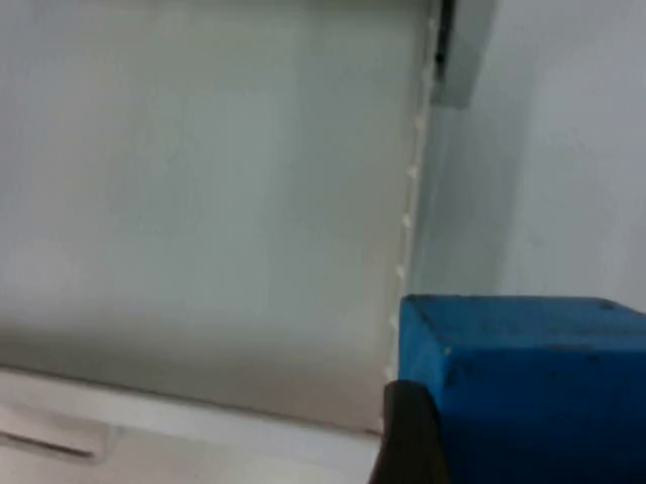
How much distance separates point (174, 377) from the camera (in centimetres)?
31.2

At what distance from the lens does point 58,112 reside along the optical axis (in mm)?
347

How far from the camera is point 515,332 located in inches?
4.45

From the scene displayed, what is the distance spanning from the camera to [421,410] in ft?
0.331

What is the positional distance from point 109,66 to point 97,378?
0.547ft

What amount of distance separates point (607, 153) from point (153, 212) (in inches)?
9.36

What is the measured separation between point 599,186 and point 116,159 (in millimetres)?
254

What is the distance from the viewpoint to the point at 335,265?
1.039ft

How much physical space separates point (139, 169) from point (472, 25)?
188mm

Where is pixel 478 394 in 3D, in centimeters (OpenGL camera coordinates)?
(2.6, -2.3, -10.4)

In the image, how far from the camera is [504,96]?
328 millimetres

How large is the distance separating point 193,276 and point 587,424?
24.6 cm

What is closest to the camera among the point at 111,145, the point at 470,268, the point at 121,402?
the point at 121,402

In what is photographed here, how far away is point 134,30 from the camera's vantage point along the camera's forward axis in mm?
328

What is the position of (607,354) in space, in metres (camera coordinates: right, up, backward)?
(0.048, -0.016, -0.104)

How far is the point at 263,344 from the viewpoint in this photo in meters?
0.311

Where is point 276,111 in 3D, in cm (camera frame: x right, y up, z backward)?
(-2.5, 8.0, -33.3)

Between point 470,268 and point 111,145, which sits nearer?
point 470,268

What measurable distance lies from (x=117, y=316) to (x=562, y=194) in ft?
0.776

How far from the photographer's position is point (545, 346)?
0.344 ft

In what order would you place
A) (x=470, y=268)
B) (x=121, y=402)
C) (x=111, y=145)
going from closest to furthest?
(x=121, y=402), (x=470, y=268), (x=111, y=145)

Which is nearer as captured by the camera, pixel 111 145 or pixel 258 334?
pixel 258 334
